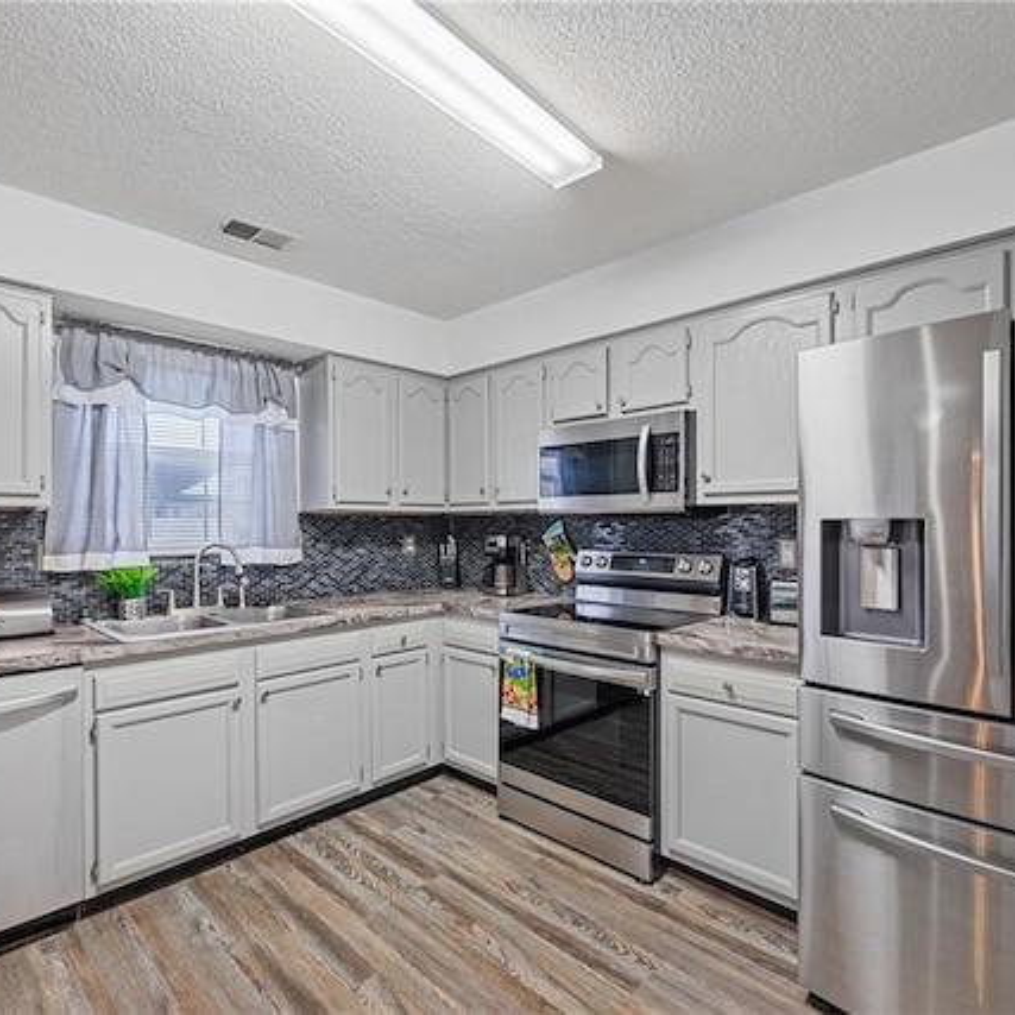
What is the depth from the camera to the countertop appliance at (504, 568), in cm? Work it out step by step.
Opposite edges: (504, 533), (504, 596)
True size across the view ≈ 36.3 cm
Size in the image = 596 - 533 = 63 px
Focal length ≈ 640 px
Distance from the camera = focal length × true size / size in the image = 640 × 36.3 / 63 = 368.8 cm
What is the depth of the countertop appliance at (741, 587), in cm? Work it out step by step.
Opposite edges: (745, 557), (742, 617)
True size across the view ≈ 25.1 cm
Size in the image = √((745 - 742)² + (617 - 557)²) = 60 px
Distance from the camera = focal length × true size / size in the image = 640 × 25.1 / 60 = 267.7 cm
